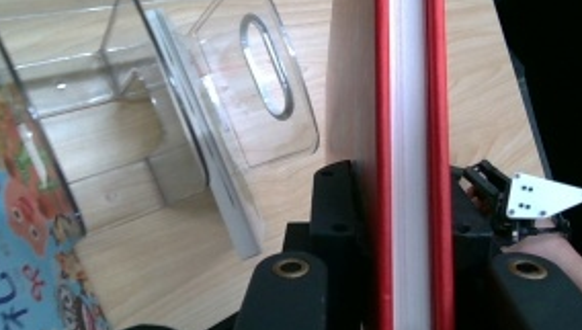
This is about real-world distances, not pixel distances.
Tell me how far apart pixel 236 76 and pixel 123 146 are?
11.5cm

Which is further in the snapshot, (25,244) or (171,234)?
(171,234)

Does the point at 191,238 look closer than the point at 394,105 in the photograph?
No

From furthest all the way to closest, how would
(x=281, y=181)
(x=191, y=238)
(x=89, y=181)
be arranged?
(x=281, y=181), (x=191, y=238), (x=89, y=181)

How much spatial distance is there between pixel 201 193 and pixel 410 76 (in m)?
0.36

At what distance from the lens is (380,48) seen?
3.01 inches

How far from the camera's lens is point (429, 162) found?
2.92 inches

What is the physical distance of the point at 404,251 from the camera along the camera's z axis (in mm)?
72

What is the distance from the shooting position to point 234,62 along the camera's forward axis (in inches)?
14.92

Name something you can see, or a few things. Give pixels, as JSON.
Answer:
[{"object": "clear plastic rack", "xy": [156, 101]}]

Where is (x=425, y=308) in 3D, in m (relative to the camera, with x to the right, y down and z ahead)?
(0.022, 0.024, 0.071)

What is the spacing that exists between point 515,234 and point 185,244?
367 mm

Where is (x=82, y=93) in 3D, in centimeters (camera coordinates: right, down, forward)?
(-17.1, -5.9, 39.1)

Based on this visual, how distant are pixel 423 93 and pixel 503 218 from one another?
482mm

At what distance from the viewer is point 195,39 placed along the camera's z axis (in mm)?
424

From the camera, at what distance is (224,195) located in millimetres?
308

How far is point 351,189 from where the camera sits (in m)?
0.11

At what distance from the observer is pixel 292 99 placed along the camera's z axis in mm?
331
